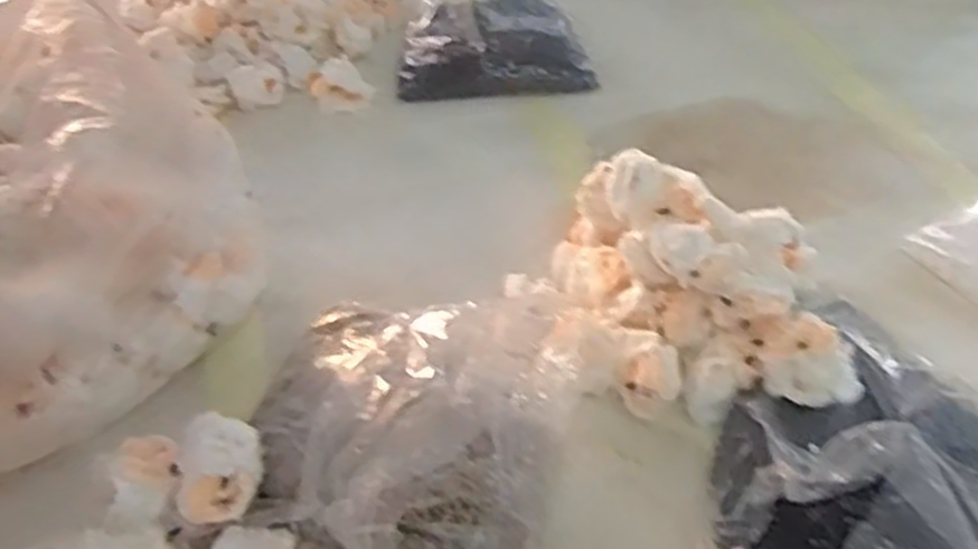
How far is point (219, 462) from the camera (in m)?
0.49
